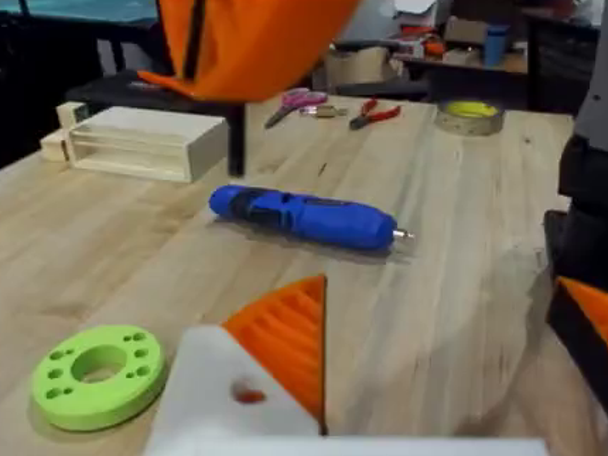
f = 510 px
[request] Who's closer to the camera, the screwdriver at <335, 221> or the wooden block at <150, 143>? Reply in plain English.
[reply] I'd say the screwdriver.
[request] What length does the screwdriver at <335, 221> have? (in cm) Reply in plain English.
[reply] Roughly 22.0 cm.
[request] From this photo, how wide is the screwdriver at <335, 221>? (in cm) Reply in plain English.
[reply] Probably around 4.2 cm.
